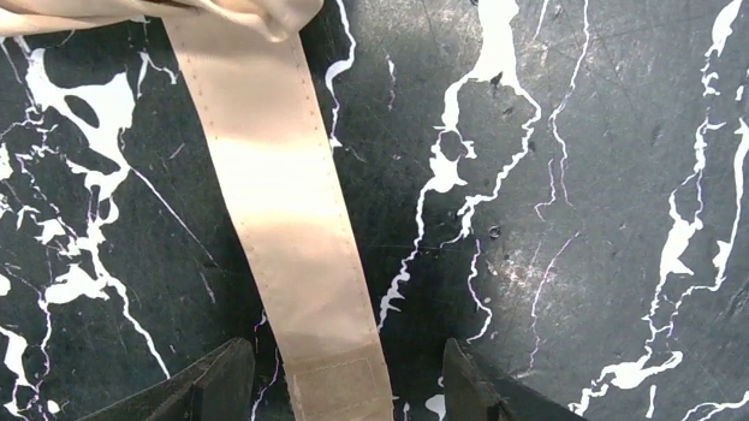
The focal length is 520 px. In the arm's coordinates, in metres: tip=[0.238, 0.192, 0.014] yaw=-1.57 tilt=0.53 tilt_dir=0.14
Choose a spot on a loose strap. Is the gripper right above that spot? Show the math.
Loose strap: pixel (277, 200)
Where the gripper would land: (345, 347)
Gap right in the image ≈ -0.017 m
Gap up in the image ≈ 0.043 m
Image right, in the arm's axes = (cos(yaw), sin(yaw)) = (cos(-1.57), sin(-1.57)) = (0.001, -1.000)
Image up, in the arm's axes = (-sin(yaw), cos(yaw)) = (1.000, 0.001)
Move = gap right × image right + gap up × image up = -0.017 × (0.001, -1.000) + 0.043 × (1.000, 0.001) = (0.043, 0.017) m
Target = tip + move = (0.238, 0.192) + (0.043, 0.017) = (0.281, 0.209) m
Length of the move = √(0.043² + 0.017²) = 0.046 m
Lined up (within 0.02 m)? 0.046 ≥ 0.02, so no
